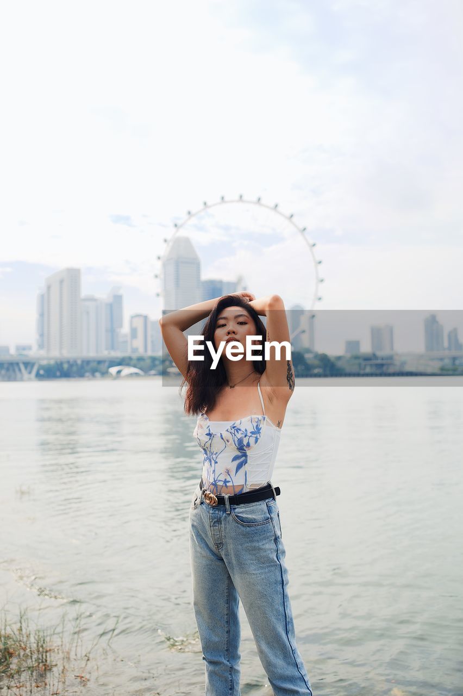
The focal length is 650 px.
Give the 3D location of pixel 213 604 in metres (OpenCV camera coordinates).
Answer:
(-0.08, 1.18, 3.02)

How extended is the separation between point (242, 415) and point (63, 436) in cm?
2589

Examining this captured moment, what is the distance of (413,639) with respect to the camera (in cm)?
598

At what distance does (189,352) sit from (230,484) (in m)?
0.78

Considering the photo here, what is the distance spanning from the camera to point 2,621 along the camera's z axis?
20.2ft

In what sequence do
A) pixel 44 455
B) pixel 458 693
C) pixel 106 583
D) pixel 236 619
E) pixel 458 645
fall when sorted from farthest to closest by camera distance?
pixel 44 455
pixel 106 583
pixel 458 645
pixel 458 693
pixel 236 619

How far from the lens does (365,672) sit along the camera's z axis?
5.27 metres

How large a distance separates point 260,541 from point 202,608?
1.57 ft

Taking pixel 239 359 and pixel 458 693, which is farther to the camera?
pixel 458 693

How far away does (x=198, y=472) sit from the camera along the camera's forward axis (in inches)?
669

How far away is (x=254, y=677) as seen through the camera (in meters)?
5.14

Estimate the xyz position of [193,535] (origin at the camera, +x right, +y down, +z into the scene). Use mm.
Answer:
(-176, 874, 3043)

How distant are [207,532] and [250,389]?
2.27 feet

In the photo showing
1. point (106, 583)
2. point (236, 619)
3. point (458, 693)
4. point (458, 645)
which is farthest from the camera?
point (106, 583)

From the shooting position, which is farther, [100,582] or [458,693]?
[100,582]

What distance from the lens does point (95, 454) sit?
21109 millimetres

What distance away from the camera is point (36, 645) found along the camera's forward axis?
17.2ft

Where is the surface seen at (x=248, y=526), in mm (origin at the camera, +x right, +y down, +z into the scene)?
(72, 775, 2848)

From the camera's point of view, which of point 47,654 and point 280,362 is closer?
point 280,362

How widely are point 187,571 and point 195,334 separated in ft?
18.2

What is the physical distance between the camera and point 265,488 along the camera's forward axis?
2969 mm

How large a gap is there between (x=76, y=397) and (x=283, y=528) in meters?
60.6

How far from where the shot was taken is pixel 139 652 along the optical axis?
5.64 meters
